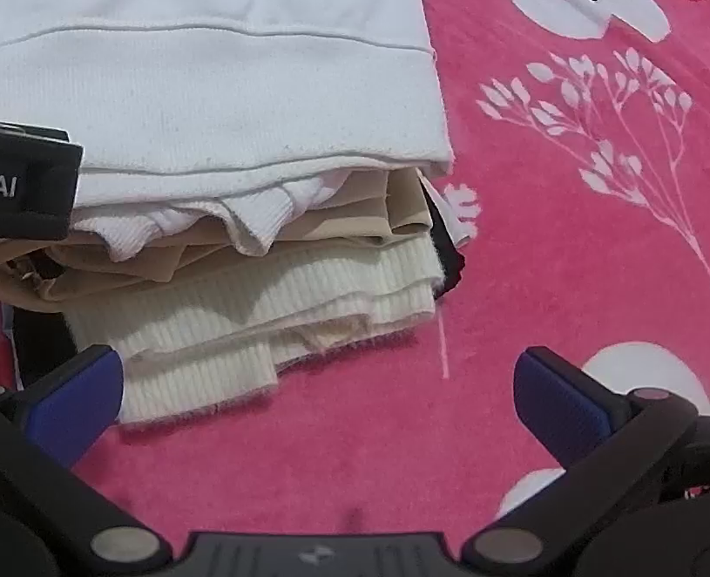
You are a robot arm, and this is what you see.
**Tell me by how much the bed at 698,205 is farther from the camera than the white sweatshirt at 166,4. Give it in centimeters. Number only.**
21.1

**Is the distance from the camera to the spot at 281,443 smaller than the distance from the camera to the spot at 462,87? Return a boolean.**
True

**What's the camera depth reading for the spot at 340,204? Give it in centimeters. Number only.**
25.3

**How far is the spot at 403,356 from where the picture was taken? Give it in centimeters. Number only.**
31.8

